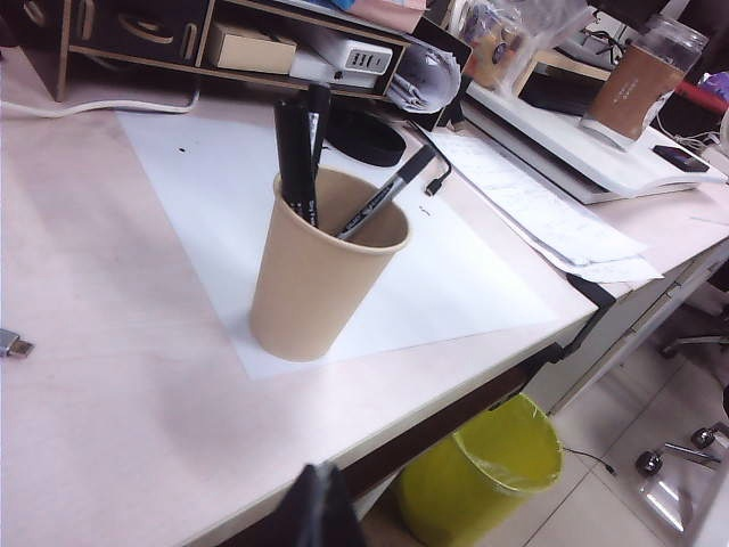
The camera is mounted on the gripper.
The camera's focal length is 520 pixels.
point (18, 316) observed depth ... 10in
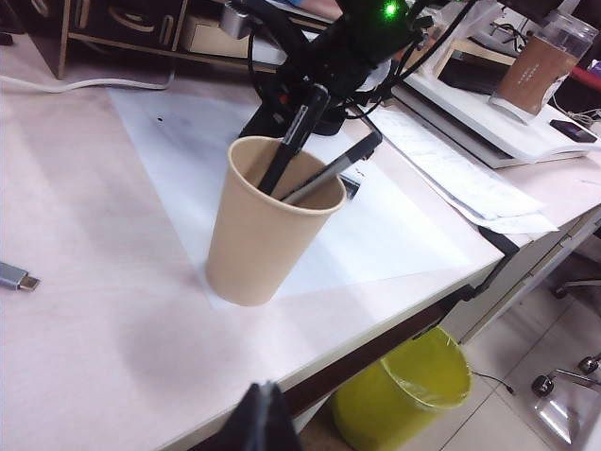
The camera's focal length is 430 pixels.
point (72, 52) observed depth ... 18in
